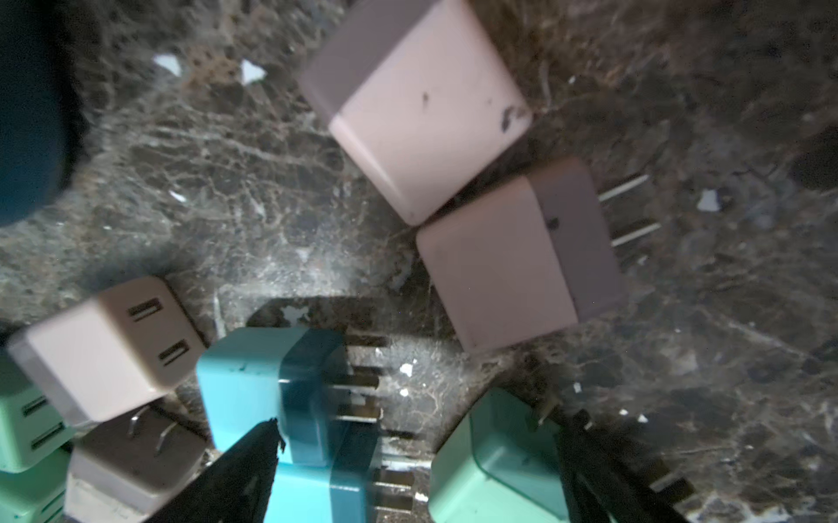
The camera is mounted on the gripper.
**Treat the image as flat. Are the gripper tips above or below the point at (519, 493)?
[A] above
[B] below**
A

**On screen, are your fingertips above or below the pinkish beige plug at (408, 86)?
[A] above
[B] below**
B

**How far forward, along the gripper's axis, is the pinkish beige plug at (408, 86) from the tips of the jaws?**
14 millimetres

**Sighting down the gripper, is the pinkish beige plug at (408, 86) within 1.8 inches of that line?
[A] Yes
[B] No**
B

